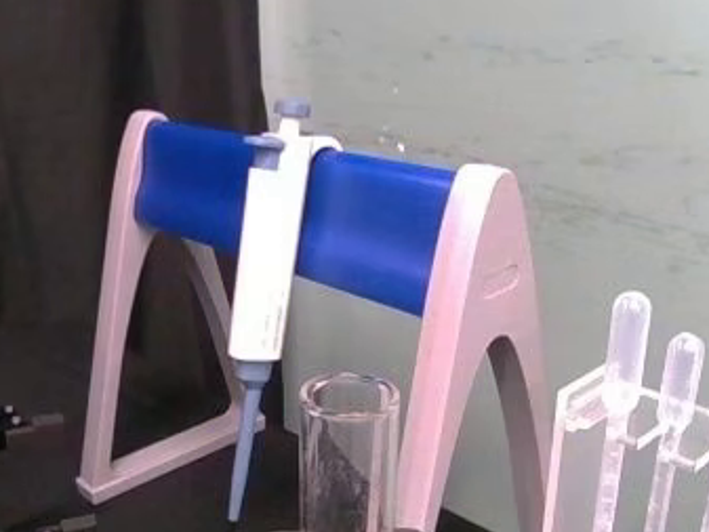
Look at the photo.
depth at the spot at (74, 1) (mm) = 827
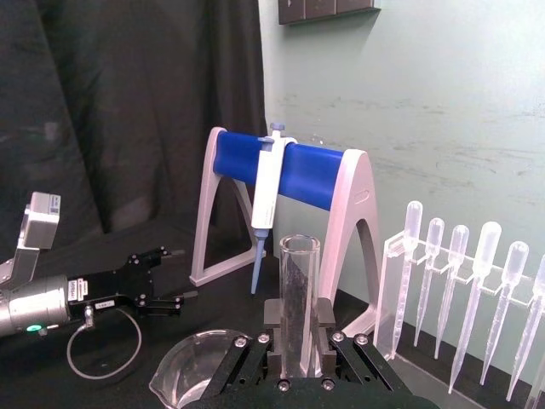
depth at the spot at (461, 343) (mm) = 332
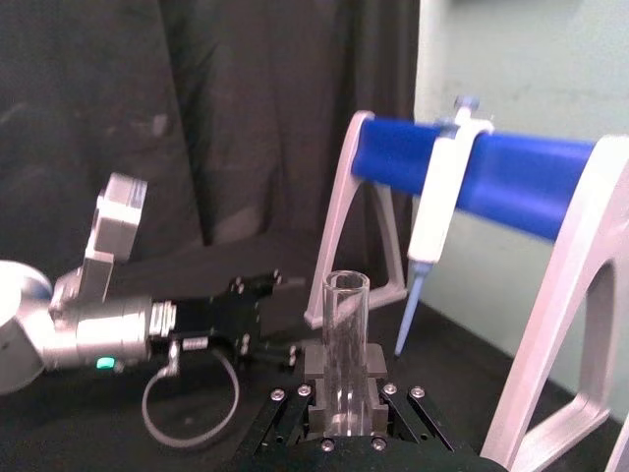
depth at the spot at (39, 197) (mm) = 614
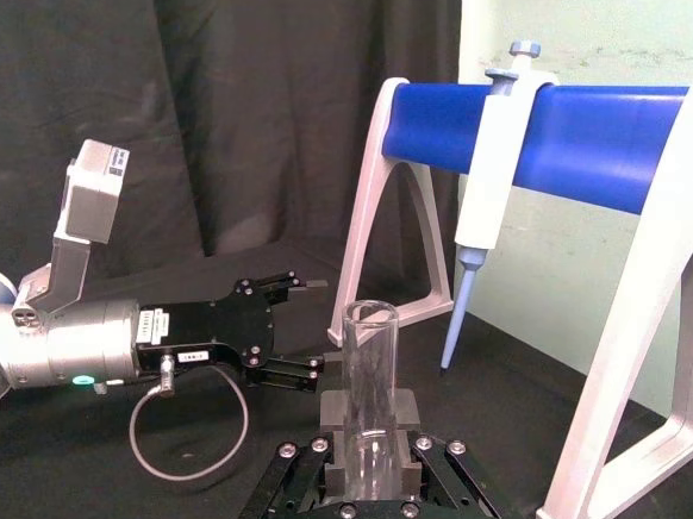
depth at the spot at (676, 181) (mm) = 237
